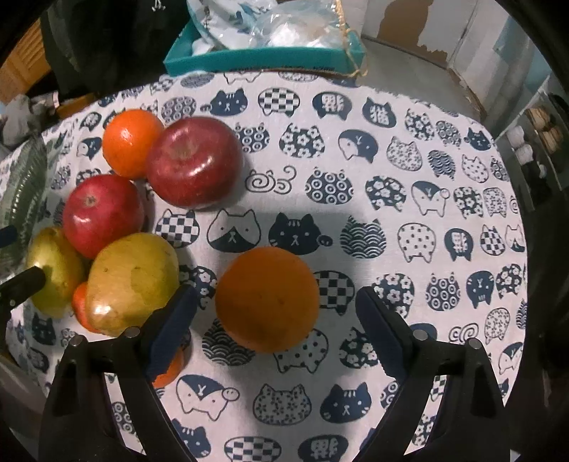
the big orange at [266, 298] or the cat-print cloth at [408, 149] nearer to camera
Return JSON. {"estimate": "big orange"}
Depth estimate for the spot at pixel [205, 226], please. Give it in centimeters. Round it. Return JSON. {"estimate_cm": 17}
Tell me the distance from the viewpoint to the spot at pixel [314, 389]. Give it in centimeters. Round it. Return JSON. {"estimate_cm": 13}
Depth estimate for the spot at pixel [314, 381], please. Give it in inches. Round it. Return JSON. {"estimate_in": 5}
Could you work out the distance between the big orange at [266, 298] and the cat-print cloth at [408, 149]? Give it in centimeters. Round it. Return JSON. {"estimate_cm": 20}
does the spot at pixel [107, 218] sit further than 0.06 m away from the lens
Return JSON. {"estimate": true}
